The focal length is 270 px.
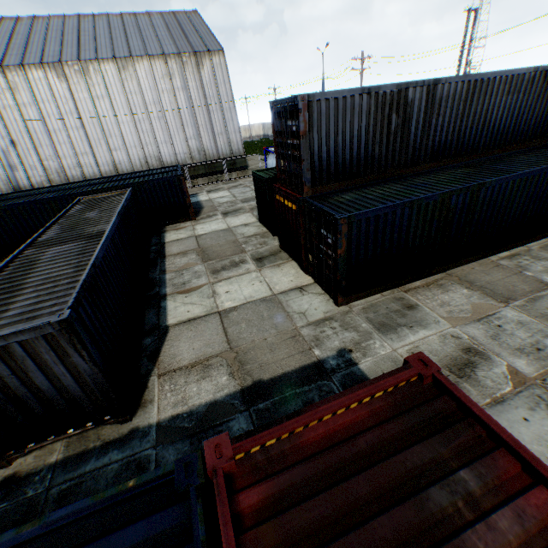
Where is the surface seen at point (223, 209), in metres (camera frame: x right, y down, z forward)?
(-3.65, -4.71, 19.95)

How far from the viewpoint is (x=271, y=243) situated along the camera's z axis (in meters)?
13.8

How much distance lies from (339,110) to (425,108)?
350cm

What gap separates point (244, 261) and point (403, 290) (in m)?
6.64

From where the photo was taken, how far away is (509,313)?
7750 millimetres

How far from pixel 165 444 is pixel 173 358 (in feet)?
8.06

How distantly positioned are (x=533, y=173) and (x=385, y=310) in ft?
22.8

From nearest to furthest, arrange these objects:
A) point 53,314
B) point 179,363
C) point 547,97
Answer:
point 53,314 < point 179,363 < point 547,97

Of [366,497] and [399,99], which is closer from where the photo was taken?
[366,497]

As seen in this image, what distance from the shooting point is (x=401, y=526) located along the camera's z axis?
2.04 meters

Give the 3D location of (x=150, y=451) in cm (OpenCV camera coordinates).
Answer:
(-253, 363, 560)

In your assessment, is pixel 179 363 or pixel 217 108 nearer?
pixel 179 363

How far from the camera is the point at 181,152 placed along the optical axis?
28156mm

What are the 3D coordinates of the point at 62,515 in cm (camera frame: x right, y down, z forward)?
(-174, 198, 225)

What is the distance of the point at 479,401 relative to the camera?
571 cm

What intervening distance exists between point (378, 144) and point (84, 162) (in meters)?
27.7

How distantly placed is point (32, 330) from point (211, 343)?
4.28m

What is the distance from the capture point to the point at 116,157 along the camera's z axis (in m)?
26.6

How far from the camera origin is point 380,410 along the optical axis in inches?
111

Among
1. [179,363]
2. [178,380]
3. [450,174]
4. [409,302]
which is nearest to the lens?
[178,380]

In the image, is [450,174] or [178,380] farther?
[450,174]

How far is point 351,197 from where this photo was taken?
30.3ft

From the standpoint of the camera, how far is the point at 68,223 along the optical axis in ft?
34.5
